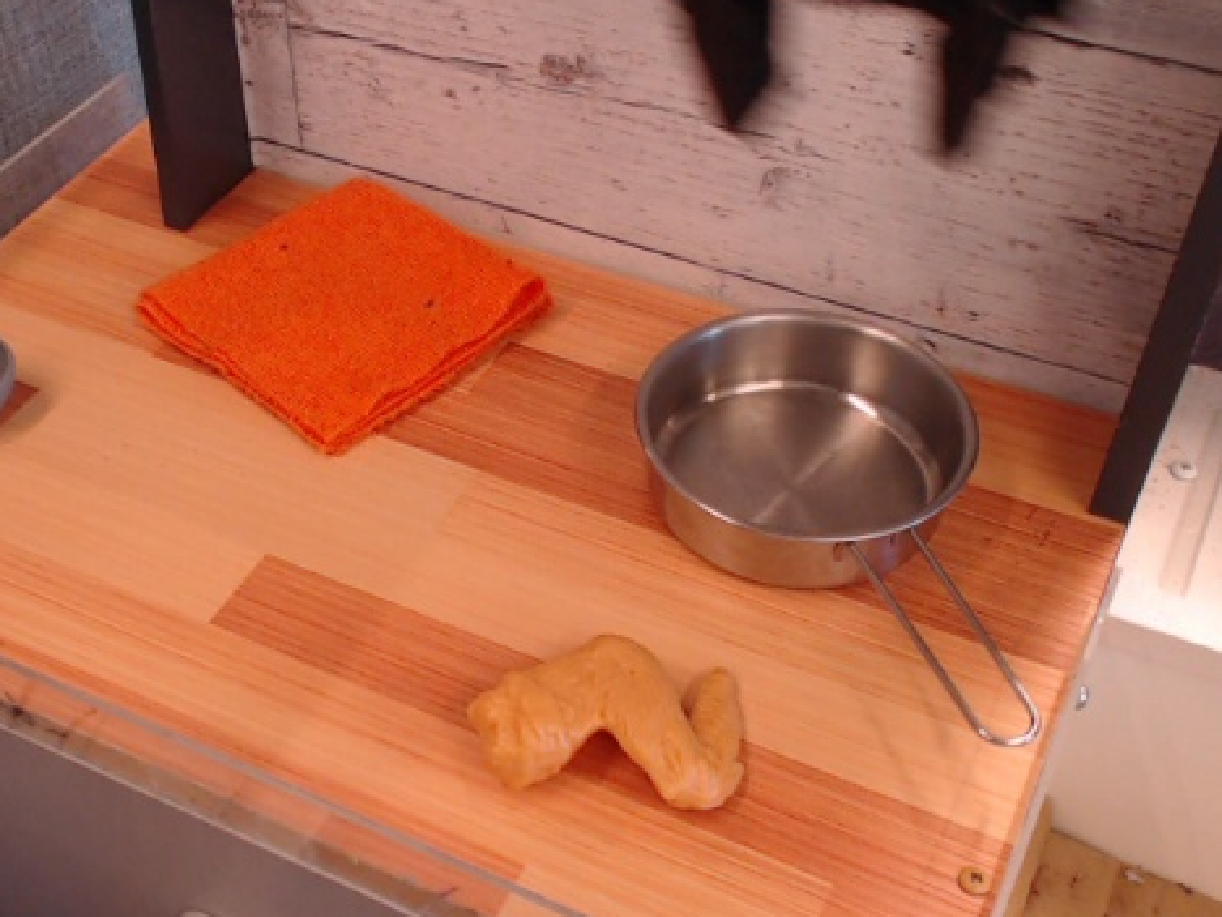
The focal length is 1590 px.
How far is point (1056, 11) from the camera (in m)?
0.34
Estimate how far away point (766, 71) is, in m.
0.41
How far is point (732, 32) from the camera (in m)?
0.39
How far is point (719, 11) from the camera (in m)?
0.38
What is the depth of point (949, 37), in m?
0.35
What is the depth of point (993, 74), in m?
0.36
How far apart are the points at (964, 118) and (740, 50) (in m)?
0.06
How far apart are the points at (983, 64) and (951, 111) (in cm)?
1.7
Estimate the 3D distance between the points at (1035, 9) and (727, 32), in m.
0.07
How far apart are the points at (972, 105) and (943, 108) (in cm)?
0.7
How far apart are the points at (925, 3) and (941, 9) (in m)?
0.01
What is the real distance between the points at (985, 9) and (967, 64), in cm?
1.6
